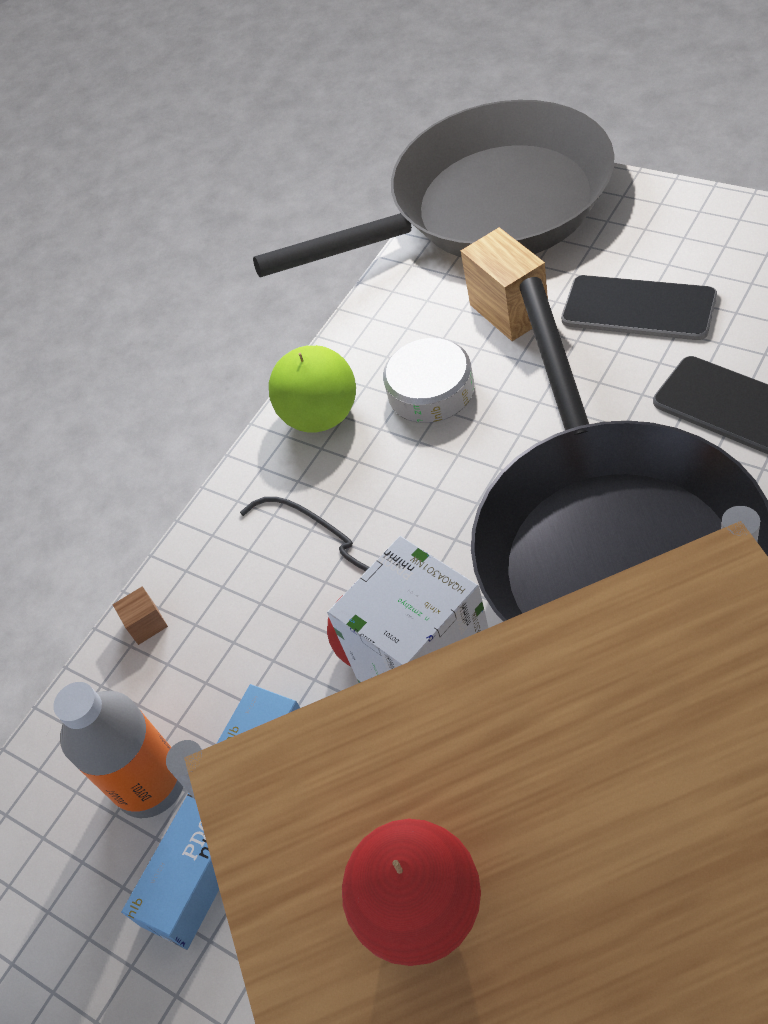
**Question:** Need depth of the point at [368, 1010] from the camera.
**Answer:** 0.476 m

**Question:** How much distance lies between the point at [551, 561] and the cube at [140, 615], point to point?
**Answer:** 0.354 m

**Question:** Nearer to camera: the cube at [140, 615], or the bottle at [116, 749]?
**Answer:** The bottle

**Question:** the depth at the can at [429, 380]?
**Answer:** 1.026 m

